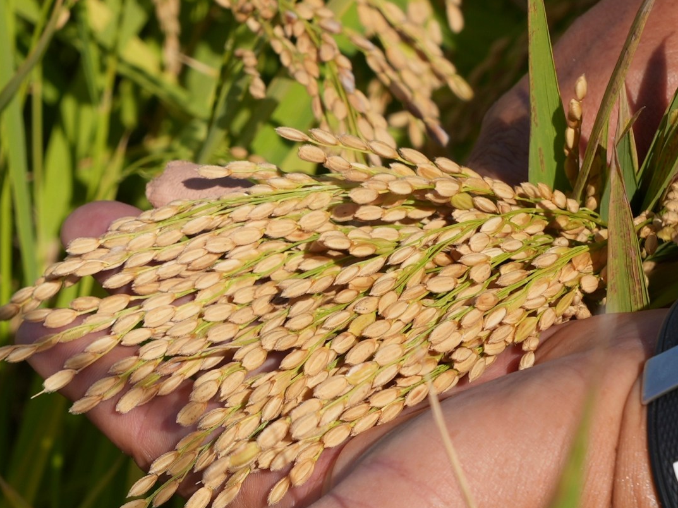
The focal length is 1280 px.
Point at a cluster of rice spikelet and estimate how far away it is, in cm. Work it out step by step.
Position in the image: (308, 308)
Edge pixels: (51, 391), (594, 216)
Span in pixels = sqrt((594 - 51)^2 + (391 - 216)^2) = 571 px
Physical span: about 13.7 cm
Depth = focal length * physical span / span in pixels = 1280 * 13.7 / 571 = 30.7 cm
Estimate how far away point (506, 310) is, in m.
0.31
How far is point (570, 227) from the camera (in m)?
0.32
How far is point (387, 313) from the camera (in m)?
0.30
